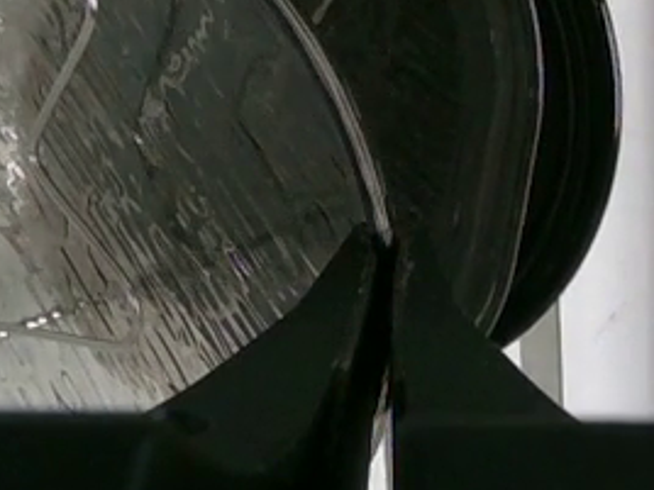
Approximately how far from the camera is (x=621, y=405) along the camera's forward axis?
1.667 feet

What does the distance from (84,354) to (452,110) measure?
9.0 cm

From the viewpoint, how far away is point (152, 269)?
0.610 feet

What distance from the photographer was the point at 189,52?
0.556 feet

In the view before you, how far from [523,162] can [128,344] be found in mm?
85

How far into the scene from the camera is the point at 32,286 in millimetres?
206

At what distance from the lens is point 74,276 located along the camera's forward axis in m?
0.198

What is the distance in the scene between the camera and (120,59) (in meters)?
0.178

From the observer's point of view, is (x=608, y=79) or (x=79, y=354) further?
(x=79, y=354)

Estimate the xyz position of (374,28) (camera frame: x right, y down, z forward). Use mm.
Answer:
(9, -42, 181)

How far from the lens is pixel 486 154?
17.3 centimetres

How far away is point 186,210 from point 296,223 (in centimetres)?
2.4

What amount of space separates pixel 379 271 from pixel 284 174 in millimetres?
47

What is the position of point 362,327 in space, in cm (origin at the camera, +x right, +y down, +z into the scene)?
(0.4, 0.9, 10.3)

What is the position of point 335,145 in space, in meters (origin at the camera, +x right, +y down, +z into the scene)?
(0.002, -0.017, 0.159)

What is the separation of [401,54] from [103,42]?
5.5cm

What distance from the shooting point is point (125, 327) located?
7.63 inches

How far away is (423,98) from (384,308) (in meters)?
0.075

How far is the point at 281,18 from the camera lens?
0.520 feet

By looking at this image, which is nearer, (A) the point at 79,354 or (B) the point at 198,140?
(B) the point at 198,140
